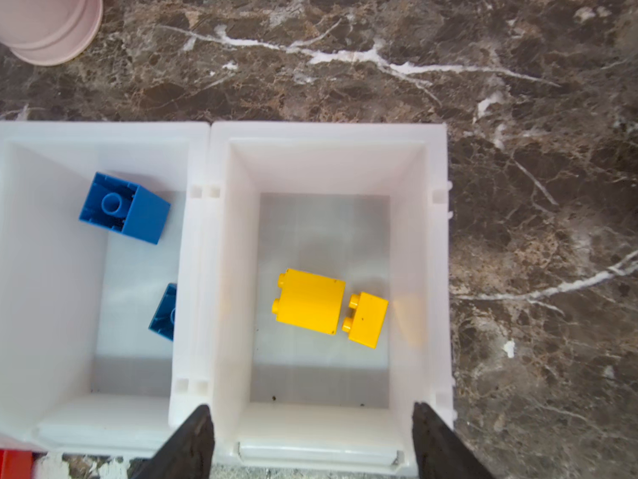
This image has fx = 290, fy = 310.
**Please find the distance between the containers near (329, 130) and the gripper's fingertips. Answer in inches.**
4.8

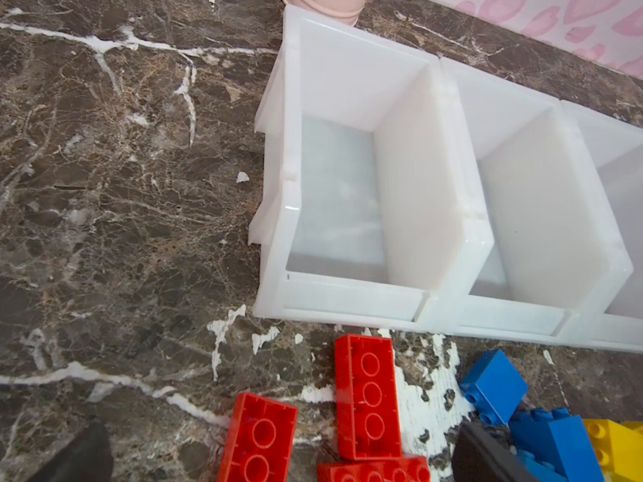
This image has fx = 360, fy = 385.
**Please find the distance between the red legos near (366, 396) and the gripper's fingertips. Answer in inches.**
5.7

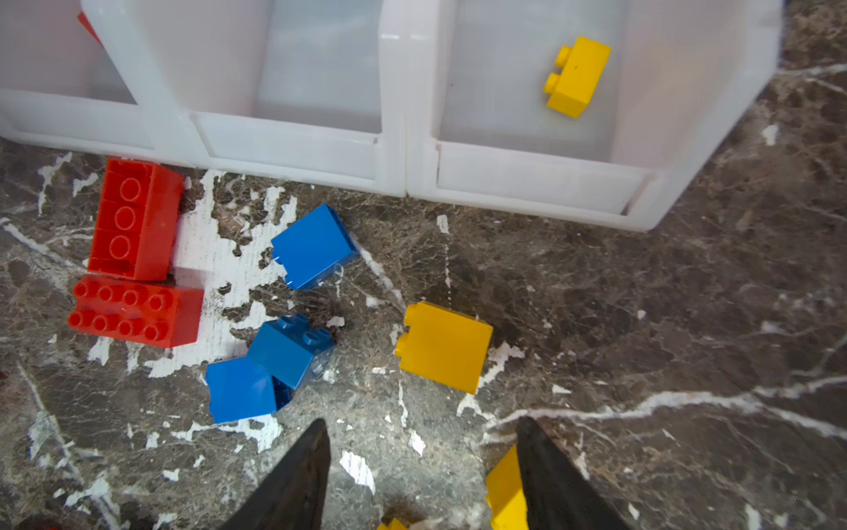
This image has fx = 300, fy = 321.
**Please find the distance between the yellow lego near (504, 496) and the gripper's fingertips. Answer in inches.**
3.4

